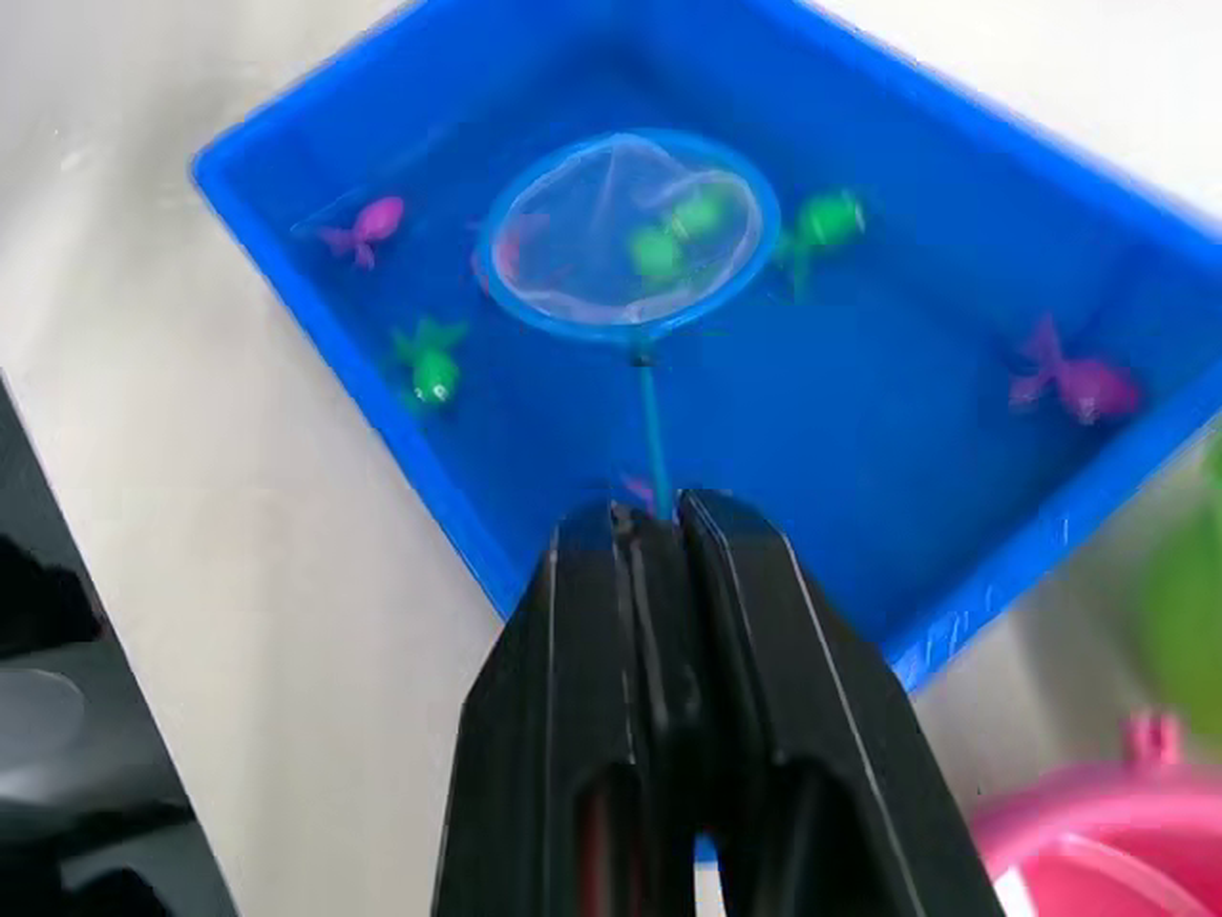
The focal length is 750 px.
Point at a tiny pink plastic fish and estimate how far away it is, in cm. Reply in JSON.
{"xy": [379, 218], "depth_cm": 29.0}
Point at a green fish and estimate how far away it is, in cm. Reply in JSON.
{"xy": [422, 352], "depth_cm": 27.3}
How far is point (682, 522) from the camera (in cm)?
7.9
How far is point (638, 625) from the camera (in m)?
0.07
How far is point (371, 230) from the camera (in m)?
0.29
